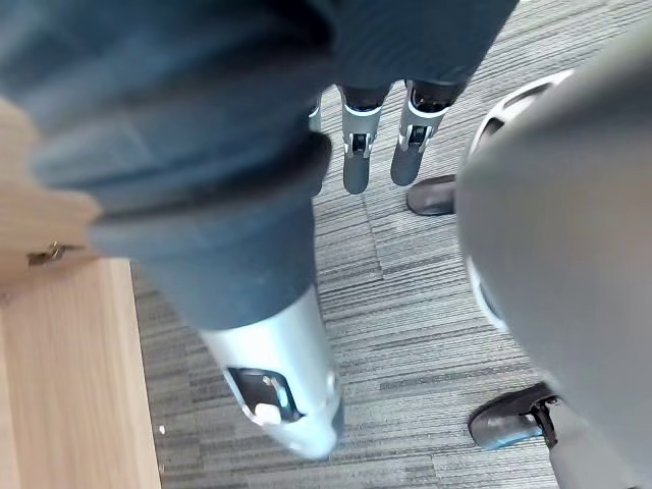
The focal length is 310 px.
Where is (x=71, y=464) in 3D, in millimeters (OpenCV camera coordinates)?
(-545, 463, 679)

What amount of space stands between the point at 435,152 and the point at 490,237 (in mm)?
495

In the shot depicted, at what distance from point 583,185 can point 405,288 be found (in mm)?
490

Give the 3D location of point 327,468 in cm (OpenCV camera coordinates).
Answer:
(2.0, 39.9, 58.3)

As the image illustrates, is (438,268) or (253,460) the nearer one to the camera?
(438,268)

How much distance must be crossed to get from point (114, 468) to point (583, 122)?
35.44 inches

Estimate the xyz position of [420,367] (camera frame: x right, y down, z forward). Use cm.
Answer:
(18.4, 19.7, 54.9)

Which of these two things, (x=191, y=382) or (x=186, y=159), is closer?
(x=186, y=159)

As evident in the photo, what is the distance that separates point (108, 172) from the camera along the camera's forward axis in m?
0.04

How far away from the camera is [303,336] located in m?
0.07

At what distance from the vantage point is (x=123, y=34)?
3.4 cm

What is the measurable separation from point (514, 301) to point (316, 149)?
111 mm

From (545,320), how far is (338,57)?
11.1 centimetres

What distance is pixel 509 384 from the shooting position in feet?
1.67

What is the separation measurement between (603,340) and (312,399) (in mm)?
87

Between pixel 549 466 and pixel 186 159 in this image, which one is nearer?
pixel 186 159

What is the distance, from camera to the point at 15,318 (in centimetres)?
75.9

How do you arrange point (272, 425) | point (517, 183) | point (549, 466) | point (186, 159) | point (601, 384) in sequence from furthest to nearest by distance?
1. point (549, 466)
2. point (517, 183)
3. point (601, 384)
4. point (272, 425)
5. point (186, 159)

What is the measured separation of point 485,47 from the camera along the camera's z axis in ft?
0.20

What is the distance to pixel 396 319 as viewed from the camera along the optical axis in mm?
566

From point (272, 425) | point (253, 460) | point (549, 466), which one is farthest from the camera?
point (253, 460)

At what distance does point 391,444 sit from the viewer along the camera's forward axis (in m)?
0.55

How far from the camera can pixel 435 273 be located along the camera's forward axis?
55.3 cm
